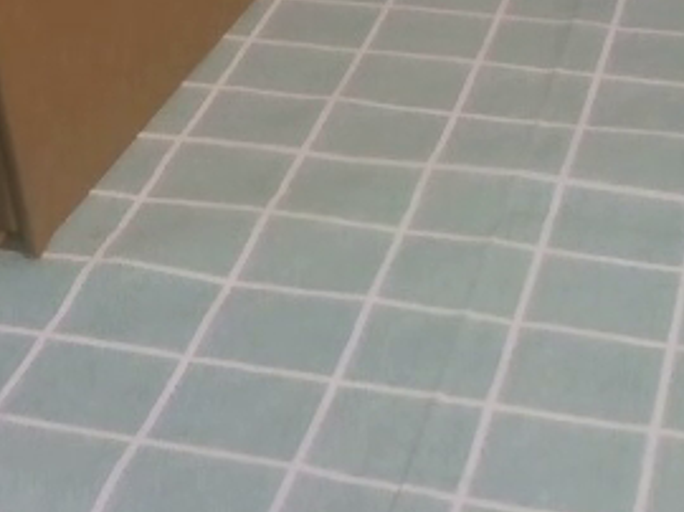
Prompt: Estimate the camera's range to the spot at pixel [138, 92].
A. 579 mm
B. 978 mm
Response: A

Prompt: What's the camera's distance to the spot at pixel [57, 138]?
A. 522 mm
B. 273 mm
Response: A

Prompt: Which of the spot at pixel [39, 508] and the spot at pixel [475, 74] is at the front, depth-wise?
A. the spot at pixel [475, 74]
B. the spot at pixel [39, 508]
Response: B

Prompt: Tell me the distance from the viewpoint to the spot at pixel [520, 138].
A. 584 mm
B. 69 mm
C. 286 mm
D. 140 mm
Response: A

